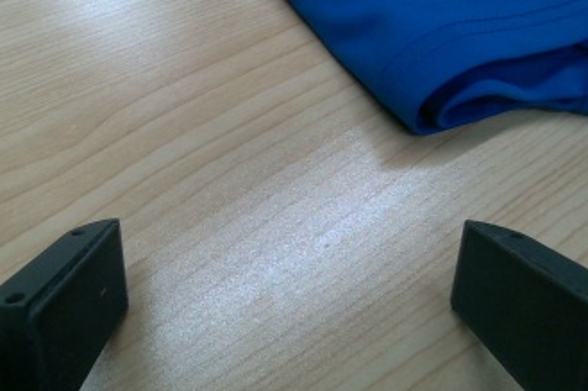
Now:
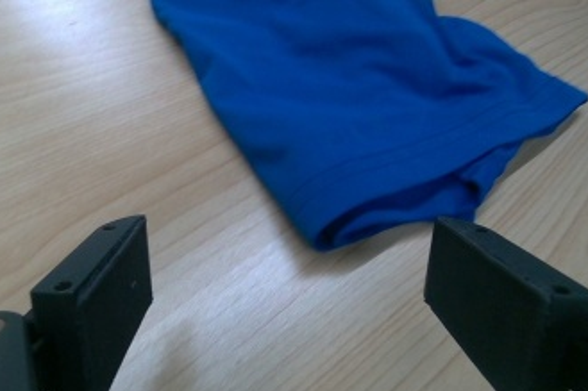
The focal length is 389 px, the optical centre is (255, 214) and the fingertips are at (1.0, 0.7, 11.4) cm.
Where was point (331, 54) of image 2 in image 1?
out of view
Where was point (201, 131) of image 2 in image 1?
[271, 15]
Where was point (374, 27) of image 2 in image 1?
out of view
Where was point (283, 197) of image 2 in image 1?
[369, 78]
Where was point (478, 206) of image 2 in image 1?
out of view
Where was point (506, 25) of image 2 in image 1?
out of view
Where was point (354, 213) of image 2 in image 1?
[463, 81]
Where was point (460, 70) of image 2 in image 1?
out of view
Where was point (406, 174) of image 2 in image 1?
[528, 40]
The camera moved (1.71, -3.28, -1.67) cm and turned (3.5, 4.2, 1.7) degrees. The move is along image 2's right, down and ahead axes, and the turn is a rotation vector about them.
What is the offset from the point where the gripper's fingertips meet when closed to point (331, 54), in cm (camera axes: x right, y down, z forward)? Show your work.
In image 1: out of view, so can't triangulate
Estimated depth ≈ 19.5 cm
Right of the camera = (x − centre x) × depth / focal length = (331 − 255) × 19.5 / 389 = 3.8 cm
Down from the camera = (y − centre y) × depth / focal length = (54 − 214) × 19.5 / 389 = -8.0 cm
Offset = (right, down, depth) − fingertips = (3.8, -8.0, 19.5) − (1.0, 0.7, 11.4) = (2.8, -8.7, 8.1) cm
Between the fingers? no
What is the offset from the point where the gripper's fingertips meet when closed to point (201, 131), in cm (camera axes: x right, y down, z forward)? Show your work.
In image 1: (271, 15)
Lens distortion: small
Corrected for the turn = (271, 15) rotated by (-3.5, -4.2, -1.7) degrees = (237, 44)
Shift in y = 44 − 131 = -87 px
Pixels from centre = 44 − 214 = -170 px
Depth = (focal length × move down − pixels from centre × move ahead) / shift = (389 × (-3.28) − (-170) × (-1.67)) / (-87) = (-1275.92 − 283.9) / (-87) = -1559.82 / (-87) = 17.9 cm
Right of the camera = (x − centre x) × depth / focal length = (201 − 255) × 17.9 / 389 = -2.5 cm
Down from the camera = (y − centre y) × depth / focal length = (131 − 214) × 17.9 / 389 = -3.8 cm
Offset = (right, down, depth) − fingertips = (-2.5, -3.8, 17.9) − (1.0, 0.7, 11.4) = (-3.5, -4.5, 6.5) cm
Between the fingers? no
